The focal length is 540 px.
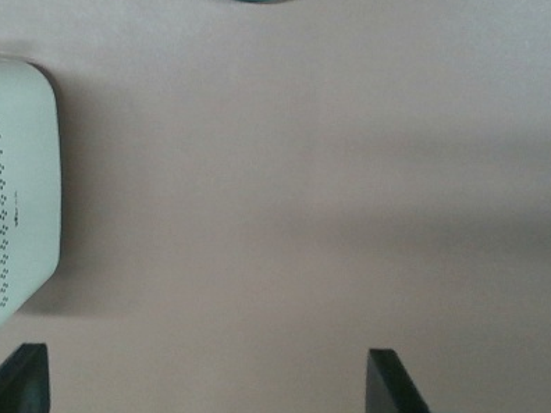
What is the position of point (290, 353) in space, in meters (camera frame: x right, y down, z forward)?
(0.016, 0.169, 0.634)

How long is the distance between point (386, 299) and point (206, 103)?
0.293 metres

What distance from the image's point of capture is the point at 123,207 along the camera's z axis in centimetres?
58.7

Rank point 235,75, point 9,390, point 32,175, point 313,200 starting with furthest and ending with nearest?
point 313,200 → point 235,75 → point 32,175 → point 9,390

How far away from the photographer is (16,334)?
0.628 metres

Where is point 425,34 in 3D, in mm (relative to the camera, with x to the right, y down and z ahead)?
(149, -174, 540)

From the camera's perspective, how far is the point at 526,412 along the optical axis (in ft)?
2.143

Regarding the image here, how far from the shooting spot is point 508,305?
618 millimetres

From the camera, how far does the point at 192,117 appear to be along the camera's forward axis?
1.841 ft

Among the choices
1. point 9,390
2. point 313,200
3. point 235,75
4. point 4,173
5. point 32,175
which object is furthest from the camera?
point 313,200

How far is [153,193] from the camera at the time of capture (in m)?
0.583

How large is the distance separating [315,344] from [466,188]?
241 millimetres

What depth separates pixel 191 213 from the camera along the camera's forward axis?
589mm

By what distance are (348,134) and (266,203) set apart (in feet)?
0.375

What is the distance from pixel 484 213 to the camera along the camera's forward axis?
0.590 meters

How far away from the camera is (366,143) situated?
57.0 cm

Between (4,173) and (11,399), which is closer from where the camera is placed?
(11,399)

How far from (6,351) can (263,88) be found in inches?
17.16

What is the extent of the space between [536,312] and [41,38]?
613mm

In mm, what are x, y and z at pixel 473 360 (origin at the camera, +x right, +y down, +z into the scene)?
(224, 174, 636)

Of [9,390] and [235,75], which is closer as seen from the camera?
[9,390]

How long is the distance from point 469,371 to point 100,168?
47.5 centimetres

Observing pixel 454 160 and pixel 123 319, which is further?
pixel 123 319
